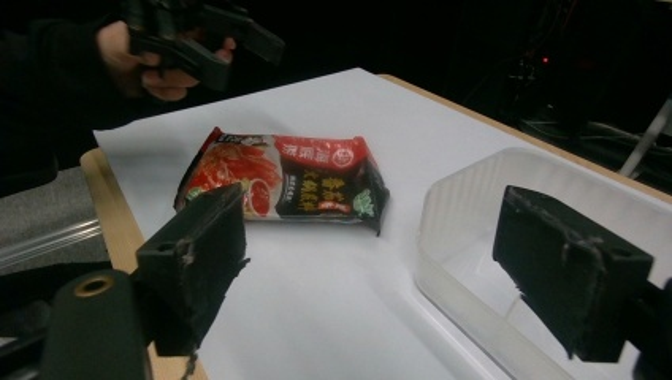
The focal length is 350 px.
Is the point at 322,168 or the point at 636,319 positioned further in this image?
the point at 322,168

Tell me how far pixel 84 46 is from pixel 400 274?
0.353 metres

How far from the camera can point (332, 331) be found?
0.264m

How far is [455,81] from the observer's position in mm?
1777

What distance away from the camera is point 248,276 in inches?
11.93

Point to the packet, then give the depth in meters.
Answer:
(287, 181), 0.373 meters

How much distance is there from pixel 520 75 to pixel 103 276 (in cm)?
216.1

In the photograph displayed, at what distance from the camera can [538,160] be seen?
1.006 feet

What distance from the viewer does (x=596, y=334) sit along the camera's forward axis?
6.8 centimetres

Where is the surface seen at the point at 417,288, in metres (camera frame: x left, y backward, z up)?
(-0.071, -0.298, -0.086)

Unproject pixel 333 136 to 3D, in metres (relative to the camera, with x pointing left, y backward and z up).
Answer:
(0.003, -0.503, 0.077)

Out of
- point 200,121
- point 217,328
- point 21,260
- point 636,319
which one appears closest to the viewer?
point 636,319

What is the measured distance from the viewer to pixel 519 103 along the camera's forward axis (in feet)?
6.510

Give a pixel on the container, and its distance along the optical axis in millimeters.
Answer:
(458, 222), 312 millimeters

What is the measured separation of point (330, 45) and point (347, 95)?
0.973 m

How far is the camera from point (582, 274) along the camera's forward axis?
6.8 centimetres

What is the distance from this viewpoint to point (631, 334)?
64mm

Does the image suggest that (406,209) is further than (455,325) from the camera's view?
Yes

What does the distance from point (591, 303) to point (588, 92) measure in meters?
2.260
